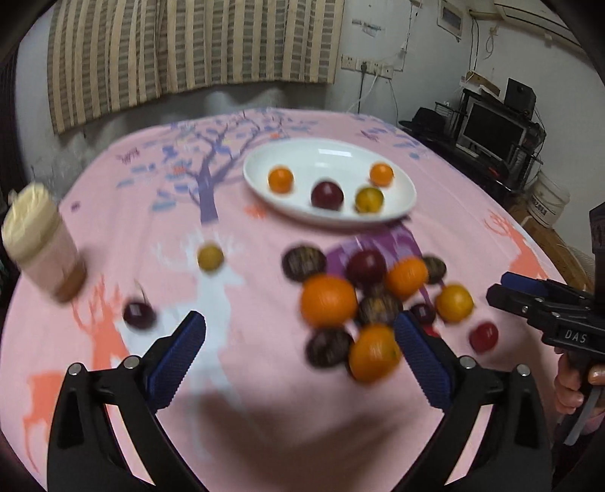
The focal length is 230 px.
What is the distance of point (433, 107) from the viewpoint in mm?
1151

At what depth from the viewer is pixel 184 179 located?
13.26 inches

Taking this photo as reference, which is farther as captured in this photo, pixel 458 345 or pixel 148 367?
pixel 458 345

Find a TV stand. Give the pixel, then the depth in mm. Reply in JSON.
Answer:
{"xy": [471, 161], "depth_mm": 835}

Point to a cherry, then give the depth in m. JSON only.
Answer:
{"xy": [139, 314], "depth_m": 0.154}

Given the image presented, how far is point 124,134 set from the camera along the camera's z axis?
2.584 feet

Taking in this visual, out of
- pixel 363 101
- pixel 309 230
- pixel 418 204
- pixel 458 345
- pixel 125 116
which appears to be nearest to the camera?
pixel 458 345

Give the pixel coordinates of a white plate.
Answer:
(257, 186)

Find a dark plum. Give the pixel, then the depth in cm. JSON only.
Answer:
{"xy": [326, 195], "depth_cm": 26.1}

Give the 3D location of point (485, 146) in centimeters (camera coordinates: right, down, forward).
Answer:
(117.7, -65.0, 101.0)

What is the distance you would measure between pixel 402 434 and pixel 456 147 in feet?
4.33

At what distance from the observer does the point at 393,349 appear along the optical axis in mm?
140

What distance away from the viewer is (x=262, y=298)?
202mm

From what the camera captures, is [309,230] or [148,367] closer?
[148,367]

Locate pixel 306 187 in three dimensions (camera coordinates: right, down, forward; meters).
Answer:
(0.010, -0.089, 0.332)

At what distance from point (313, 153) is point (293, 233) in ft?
0.70

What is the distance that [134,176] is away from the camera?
0.34 meters

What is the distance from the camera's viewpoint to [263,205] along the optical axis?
29.5 centimetres

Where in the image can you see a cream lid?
(41, 242)

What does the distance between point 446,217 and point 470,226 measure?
0.05m

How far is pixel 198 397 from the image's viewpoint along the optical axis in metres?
0.13

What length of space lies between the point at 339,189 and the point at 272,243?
0.335 ft

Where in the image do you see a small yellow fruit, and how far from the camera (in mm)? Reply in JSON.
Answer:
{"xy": [210, 257], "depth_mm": 209}
